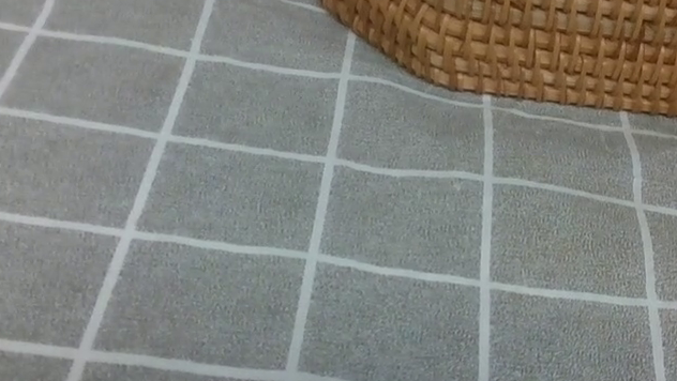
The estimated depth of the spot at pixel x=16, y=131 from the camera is 28.9 cm.
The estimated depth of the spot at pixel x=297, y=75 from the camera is 32.2 cm.
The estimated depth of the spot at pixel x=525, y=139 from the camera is 31.2 cm.
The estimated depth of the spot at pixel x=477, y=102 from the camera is 32.4 cm.
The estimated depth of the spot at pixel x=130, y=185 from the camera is 27.8 cm.
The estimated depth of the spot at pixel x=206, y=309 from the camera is 25.1 cm.
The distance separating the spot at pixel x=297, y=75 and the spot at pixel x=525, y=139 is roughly 7.8 cm.
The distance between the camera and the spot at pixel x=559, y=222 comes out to 28.7 cm.
